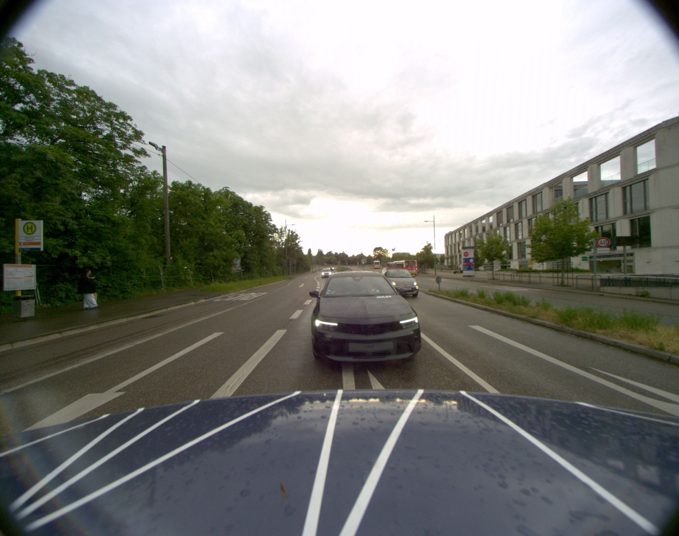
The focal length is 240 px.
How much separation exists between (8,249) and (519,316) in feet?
55.1

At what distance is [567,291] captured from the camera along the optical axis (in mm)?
15369

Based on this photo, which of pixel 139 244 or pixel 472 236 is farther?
pixel 472 236

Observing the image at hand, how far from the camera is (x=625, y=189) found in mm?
27692

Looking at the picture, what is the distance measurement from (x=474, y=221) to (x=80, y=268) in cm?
7750

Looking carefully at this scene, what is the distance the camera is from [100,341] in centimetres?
642

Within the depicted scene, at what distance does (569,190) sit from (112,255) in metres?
52.4

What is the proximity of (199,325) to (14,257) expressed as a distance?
28.2ft

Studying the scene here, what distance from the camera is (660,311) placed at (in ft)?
30.9

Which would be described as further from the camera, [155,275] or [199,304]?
[155,275]

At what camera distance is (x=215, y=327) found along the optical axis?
293 inches

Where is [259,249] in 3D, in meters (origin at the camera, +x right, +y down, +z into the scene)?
(-13.08, -3.45, 38.53)

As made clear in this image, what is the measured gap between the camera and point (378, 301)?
4666 mm

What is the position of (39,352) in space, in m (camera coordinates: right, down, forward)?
(-7.28, 1.98, 5.76)

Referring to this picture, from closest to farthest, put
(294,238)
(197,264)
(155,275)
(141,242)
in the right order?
(141,242) < (155,275) < (197,264) < (294,238)

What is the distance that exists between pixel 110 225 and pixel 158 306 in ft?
17.8

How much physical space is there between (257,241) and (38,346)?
3569 cm

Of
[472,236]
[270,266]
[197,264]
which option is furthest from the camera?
[472,236]

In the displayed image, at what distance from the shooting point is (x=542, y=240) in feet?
60.5

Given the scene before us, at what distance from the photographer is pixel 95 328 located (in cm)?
755

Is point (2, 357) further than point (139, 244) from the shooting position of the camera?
No

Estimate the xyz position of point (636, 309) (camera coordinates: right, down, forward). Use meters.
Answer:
(12.40, 1.63, 10.00)

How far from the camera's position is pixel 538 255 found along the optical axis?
18.2 m
